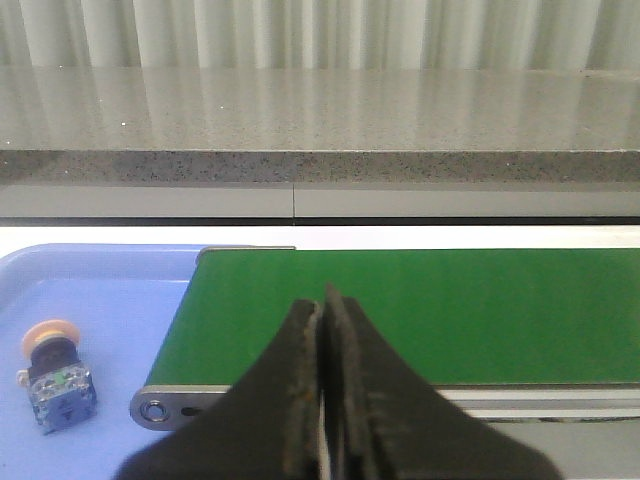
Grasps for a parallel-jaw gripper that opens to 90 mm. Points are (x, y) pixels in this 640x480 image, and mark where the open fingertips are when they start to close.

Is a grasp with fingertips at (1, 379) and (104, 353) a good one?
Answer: Yes

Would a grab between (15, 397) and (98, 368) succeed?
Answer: Yes

